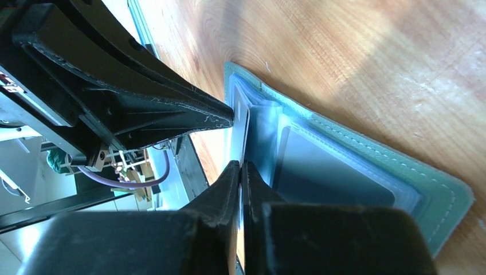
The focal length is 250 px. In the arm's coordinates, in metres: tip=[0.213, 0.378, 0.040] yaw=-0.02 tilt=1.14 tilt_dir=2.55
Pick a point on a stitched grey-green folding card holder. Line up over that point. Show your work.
Stitched grey-green folding card holder: pixel (441, 208)
Where the gripper would land: (268, 156)
Gap right in the picture ~ 0.096 m
Gap up in the picture ~ 0.023 m (measured in the arm's xy plane; from this camera angle, the point appears below the landing spot)
Picture right, in the arm's axes = (cos(yaw), sin(yaw)) = (cos(-0.02), sin(-0.02)) = (1.000, -0.020)
Picture up, in the arm's axes = (-sin(yaw), cos(yaw)) = (0.020, 1.000)
Move = gap right * picture right + gap up * picture up = 0.096 * (1.000, -0.020) + 0.023 * (0.020, 1.000) = (0.096, 0.021) m
Target = tip + move = (0.213, 0.378) + (0.096, 0.021) = (0.309, 0.399) m
Length of the move = sqrt(0.096**2 + 0.021**2) = 0.098 m
Lined up before moving (within 0.02 m)? 0.098 >= 0.02, so no
